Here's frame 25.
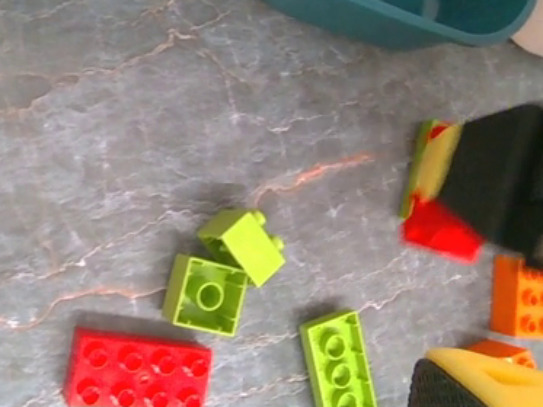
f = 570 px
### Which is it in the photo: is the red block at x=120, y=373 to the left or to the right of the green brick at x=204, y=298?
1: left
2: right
1

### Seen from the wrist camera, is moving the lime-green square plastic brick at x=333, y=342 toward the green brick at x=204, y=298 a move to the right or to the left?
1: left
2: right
1

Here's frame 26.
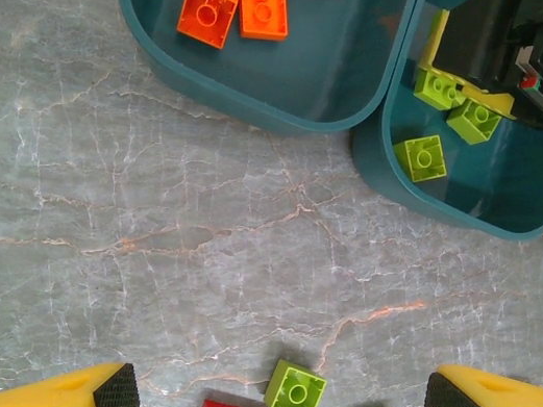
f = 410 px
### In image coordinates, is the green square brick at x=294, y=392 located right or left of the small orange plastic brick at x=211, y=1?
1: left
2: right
2

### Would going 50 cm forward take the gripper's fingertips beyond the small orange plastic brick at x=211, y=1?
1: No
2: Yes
2

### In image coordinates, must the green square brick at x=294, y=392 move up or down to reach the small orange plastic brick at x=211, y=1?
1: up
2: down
1

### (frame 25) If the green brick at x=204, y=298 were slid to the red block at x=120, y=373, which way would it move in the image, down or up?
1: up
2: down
2

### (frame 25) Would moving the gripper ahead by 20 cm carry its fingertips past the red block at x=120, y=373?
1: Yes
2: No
1

